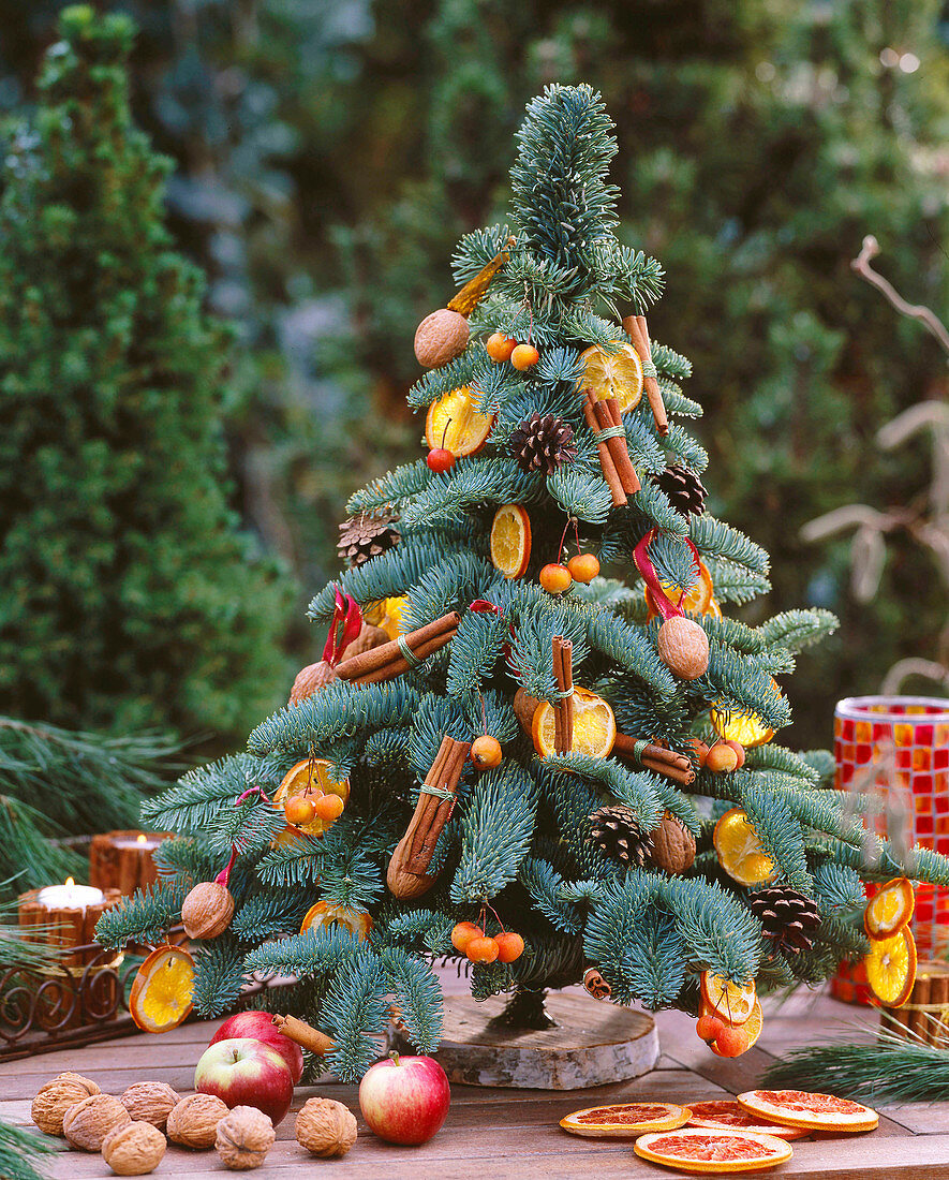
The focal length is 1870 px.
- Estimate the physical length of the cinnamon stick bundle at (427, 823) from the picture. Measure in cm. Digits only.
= 9.6
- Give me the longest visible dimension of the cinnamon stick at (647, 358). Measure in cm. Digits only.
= 7.9
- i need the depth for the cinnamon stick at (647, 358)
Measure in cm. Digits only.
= 117.1
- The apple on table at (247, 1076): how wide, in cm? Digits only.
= 5.6
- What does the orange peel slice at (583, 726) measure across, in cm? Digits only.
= 5.1
